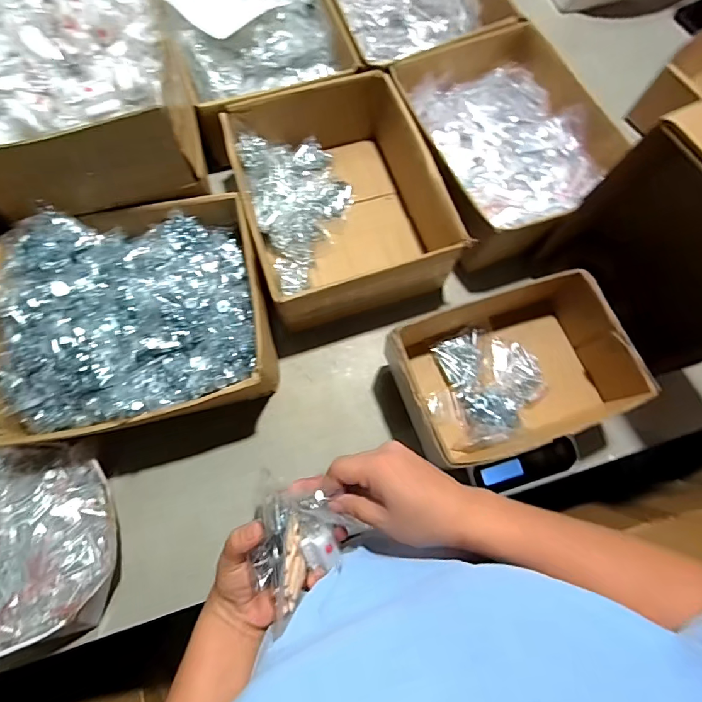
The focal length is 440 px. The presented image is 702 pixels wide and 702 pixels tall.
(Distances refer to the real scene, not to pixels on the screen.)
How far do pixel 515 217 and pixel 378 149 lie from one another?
0.843ft

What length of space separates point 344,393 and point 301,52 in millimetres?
563

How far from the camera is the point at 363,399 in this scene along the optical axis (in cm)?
61.2

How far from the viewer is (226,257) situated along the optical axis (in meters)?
0.57

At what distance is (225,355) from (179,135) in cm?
27.3

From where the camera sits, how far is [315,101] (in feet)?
2.13

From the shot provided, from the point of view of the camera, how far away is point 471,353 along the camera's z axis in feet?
1.88

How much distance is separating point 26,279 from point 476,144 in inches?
25.32

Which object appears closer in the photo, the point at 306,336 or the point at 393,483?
the point at 393,483

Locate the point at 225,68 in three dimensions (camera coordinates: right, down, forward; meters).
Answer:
(-0.198, -0.447, 0.642)

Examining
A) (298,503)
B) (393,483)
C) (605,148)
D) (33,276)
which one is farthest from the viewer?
(605,148)

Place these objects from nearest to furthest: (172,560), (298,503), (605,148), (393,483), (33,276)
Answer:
(393,483), (298,503), (33,276), (172,560), (605,148)

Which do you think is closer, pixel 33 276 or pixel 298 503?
pixel 298 503

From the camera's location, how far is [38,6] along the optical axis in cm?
45.3

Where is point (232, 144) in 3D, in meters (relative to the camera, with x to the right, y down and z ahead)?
(-0.167, -0.291, 0.581)

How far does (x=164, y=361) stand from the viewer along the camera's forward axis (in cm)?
52.2

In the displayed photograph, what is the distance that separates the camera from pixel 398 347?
0.50 meters

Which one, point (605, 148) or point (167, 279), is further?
point (605, 148)

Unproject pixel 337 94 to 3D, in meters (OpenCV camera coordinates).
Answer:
(-0.022, -0.399, 0.645)

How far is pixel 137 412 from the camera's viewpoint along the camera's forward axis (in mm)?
474

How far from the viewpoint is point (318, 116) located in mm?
674

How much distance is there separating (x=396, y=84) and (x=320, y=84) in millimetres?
114

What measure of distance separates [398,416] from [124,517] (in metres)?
0.37
